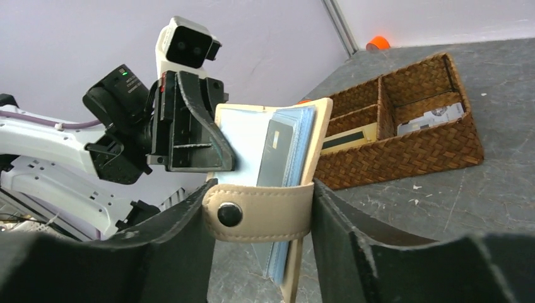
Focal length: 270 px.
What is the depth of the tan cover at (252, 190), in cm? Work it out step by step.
True size ≈ 4.1 cm
Endpoints: (220, 184), (311, 201)
Apparent size = sqrt((311 - 220)^2 + (201 - 184)^2) = 93 px
Depth = focal length * true size / apparent size = 270 * 4.1 / 93 = 11.9 cm
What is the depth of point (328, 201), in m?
0.108
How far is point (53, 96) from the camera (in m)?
0.661
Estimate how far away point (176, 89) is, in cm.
26.8
